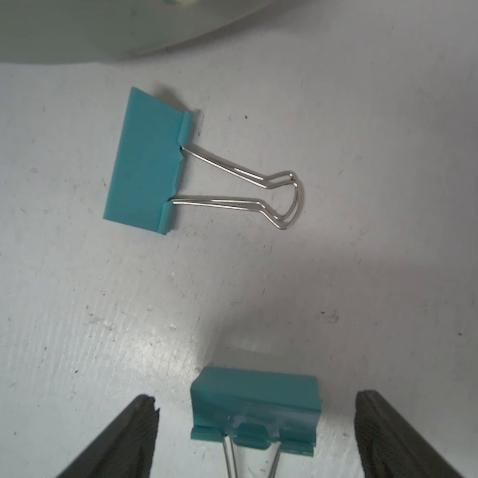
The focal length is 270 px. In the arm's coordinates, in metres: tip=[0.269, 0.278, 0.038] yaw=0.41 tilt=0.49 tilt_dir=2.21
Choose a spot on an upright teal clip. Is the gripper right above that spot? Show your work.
Upright teal clip: pixel (254, 409)
Spot straight below the gripper: (247, 398)
Gap right in the picture: about 0.003 m
Gap up in the picture: about -0.003 m
Picture right, in the arm's axes = (cos(yaw), sin(yaw)) = (cos(0.41), sin(0.41)) = (0.917, 0.399)
Picture up, in the arm's axes = (-sin(yaw), cos(yaw)) = (-0.399, 0.917)
Move = gap right * picture right + gap up * picture up = 0.003 * (0.917, 0.399) + (-0.003) * (-0.399, 0.917) = (0.004, -0.002) m
New position = tip + move = (0.269, 0.278) + (0.004, -0.002) = (0.273, 0.276) m
Distance to move = sqrt(0.004^2 + (-0.002)^2) = 0.004 m
Lined up (within 0.02 m)? 0.004 < 0.02, so yes
